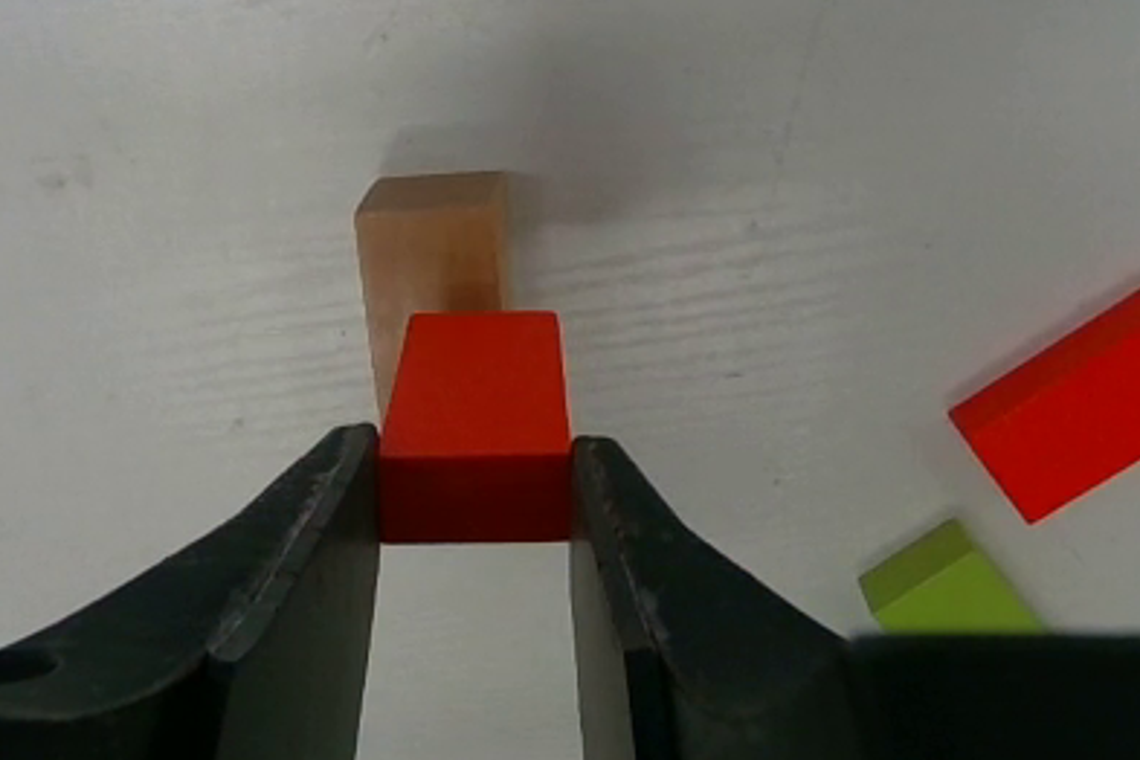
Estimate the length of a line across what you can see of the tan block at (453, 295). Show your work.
True size ≈ 2.5 cm
Edge pixels: (364, 295), (509, 295)
Size in pixels = 509 − 364 = 145 px
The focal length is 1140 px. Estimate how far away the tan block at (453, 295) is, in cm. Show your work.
Depth = focal length × true size ÷ size in pixels = 1140 × 2.5 ÷ 145 = 19.7 cm
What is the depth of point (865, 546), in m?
0.242
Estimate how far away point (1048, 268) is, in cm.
21.8
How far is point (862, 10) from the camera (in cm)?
20.1
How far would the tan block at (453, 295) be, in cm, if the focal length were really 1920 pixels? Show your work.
Depth = focal length × true size ÷ size in pixels = 1920 × 2.5 ÷ 145 = 33.1 cm
